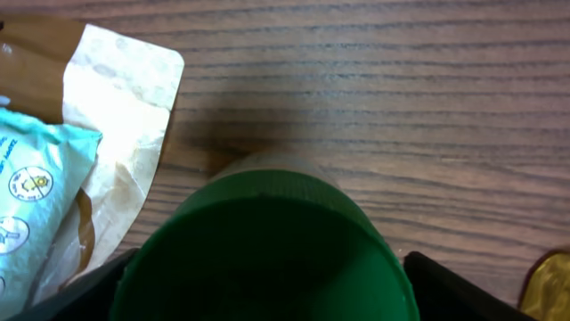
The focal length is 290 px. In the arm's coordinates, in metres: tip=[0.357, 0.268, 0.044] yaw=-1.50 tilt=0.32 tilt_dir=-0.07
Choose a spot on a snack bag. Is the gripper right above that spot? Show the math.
Snack bag: at (48, 152)
Going straight down, the gripper lands at: (277, 218)
Offset right in the image ≈ -0.090 m
Offset up in the image ≈ 0.034 m
Image right, in the arm's axes = (cos(yaw), sin(yaw)) = (cos(-1.50), sin(-1.50)) = (0.071, -0.997)
Image up, in the arm's axes = (-sin(yaw), cos(yaw)) = (0.997, 0.071)
Move = offset right · image right + offset up · image up = -0.090 · (0.071, -0.997) + 0.034 · (0.997, 0.071) = (0.028, 0.092) m
New position = tip + move = (0.357, 0.268) + (0.028, 0.092) = (0.385, 0.360) m
Length of the move = √(0.028² + 0.092²) = 0.096 m
Lined up (within 0.02 m)? 0.096 ≥ 0.02, so no
